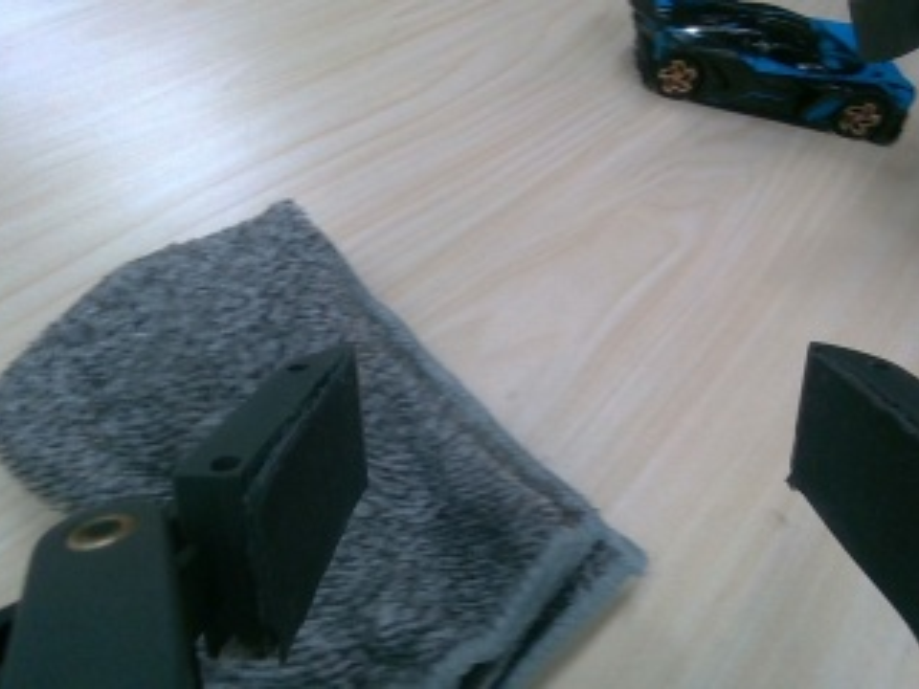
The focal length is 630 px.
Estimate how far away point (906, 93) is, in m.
0.29
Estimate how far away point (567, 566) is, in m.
0.14
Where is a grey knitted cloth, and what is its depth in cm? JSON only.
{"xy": [481, 566], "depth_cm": 13.3}
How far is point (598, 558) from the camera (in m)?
0.15
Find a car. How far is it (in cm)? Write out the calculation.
Pixel: (736, 55)
Edge pixels: (635, 32), (915, 95)
Size in pixels = sqrt((915 - 635)^2 + (95 - 32)^2) = 287 px
Real size ≈ 13.6 cm
Distance = focal length * real size / size in pixels = 630 * 13.6 / 287 = 29.9 cm
